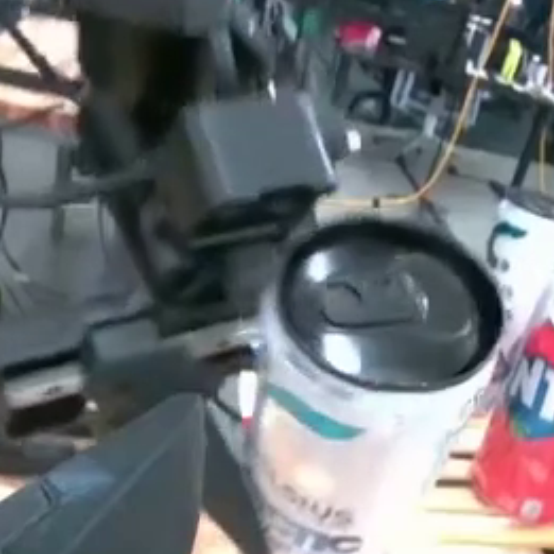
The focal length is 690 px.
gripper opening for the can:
54 mm.
